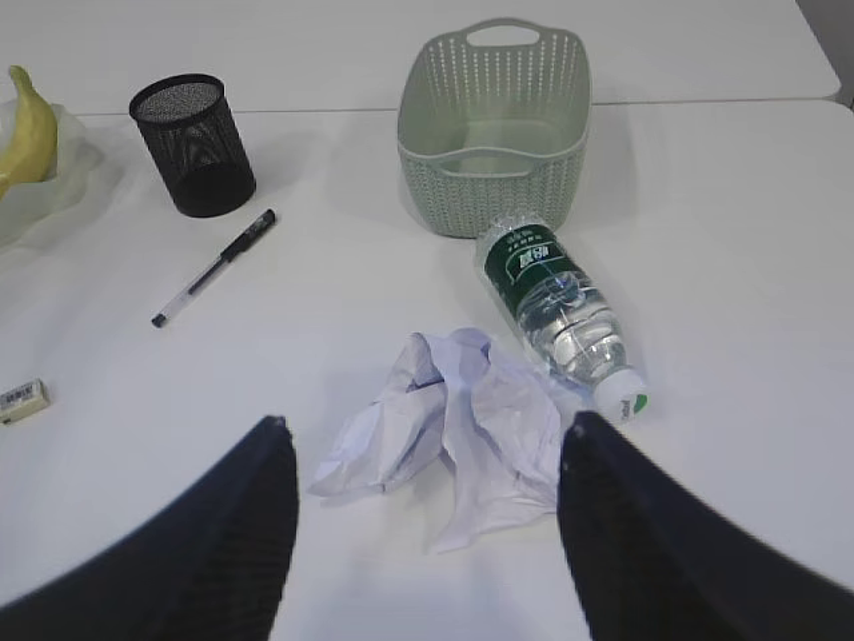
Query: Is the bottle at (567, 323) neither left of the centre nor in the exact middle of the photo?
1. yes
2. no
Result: 1.
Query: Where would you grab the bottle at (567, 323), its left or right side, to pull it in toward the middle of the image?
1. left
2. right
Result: 1.
